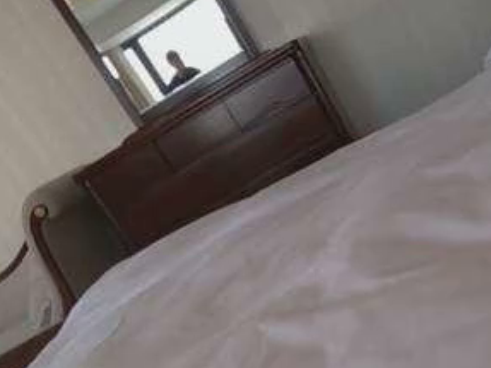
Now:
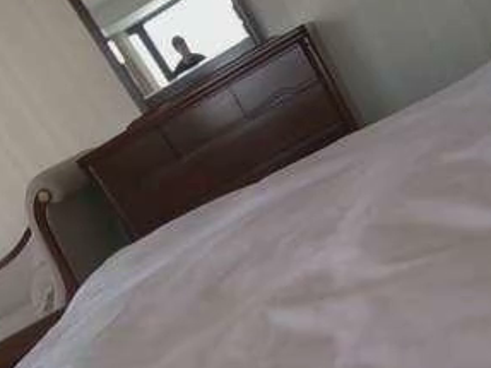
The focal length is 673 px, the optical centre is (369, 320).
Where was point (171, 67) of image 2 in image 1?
[166, 81]
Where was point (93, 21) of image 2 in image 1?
[87, 37]
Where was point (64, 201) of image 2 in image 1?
[60, 216]
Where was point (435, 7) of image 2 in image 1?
[426, 20]
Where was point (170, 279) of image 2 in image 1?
[165, 294]
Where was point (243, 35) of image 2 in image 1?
[237, 49]
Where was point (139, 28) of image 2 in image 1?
[134, 43]
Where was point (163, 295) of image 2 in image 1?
[158, 309]
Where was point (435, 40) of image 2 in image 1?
[427, 52]
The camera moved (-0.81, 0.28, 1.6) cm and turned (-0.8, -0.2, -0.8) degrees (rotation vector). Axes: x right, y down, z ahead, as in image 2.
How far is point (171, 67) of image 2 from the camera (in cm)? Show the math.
Match in image 1: (166, 81)
Lens distortion: small
With the camera's turn undone = (166, 81) rotated by (0.8, 0.2, 0.8) degrees = (171, 68)
Shift in y = 68 - 67 = 1 px, too small to triangulate
Estimated depth ≈ 321.1 cm
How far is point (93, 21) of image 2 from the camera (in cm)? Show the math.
Match in image 1: (87, 37)
Lens distortion: small
With the camera's turn undone = (87, 37) rotated by (0.8, 0.2, 0.8) degrees = (92, 22)
Shift in x = 92 - 93 = -1 px, too small to triangulate
Estimated depth ≈ 310.9 cm
